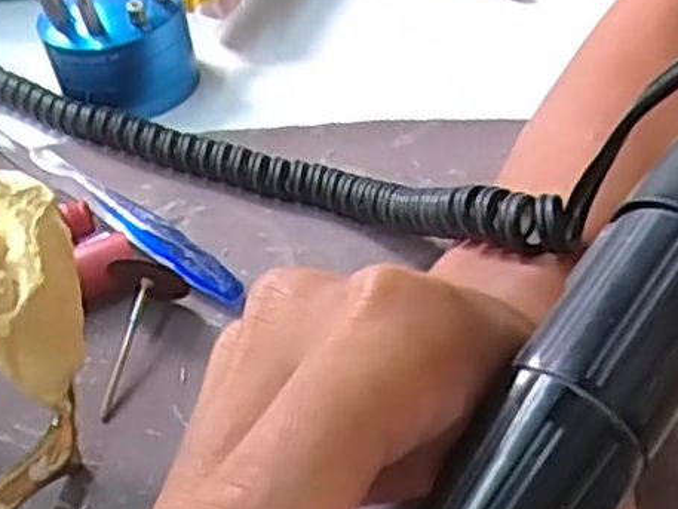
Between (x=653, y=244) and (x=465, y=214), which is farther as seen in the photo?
(x=465, y=214)

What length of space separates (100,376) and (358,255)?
0.09 meters

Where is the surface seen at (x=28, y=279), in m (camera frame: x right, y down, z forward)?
(-0.072, 0.006, 0.215)

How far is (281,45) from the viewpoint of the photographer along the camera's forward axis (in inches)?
21.30

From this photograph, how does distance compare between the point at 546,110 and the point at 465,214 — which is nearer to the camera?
the point at 465,214

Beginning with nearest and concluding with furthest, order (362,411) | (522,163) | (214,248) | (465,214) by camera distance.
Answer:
(362,411), (465,214), (522,163), (214,248)

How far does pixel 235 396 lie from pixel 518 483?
47mm

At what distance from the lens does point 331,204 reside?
31.1 centimetres

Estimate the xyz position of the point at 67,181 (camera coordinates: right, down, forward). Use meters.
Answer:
(-0.097, -0.026, 0.328)

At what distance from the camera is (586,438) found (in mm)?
141

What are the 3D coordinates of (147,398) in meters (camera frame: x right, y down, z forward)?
(-0.055, 0.042, 0.267)

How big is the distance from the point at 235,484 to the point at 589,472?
0.180 ft

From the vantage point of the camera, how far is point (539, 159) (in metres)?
0.26

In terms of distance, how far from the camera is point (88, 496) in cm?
24.5

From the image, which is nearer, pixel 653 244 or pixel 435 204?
pixel 653 244

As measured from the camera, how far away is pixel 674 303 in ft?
0.49

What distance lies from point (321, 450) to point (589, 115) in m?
0.17

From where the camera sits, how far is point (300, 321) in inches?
6.25

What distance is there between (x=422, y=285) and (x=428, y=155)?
188mm

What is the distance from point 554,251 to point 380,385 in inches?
3.88

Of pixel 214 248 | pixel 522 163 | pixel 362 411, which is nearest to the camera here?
pixel 362 411

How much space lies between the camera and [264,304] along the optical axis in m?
0.16

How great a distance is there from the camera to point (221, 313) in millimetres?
287
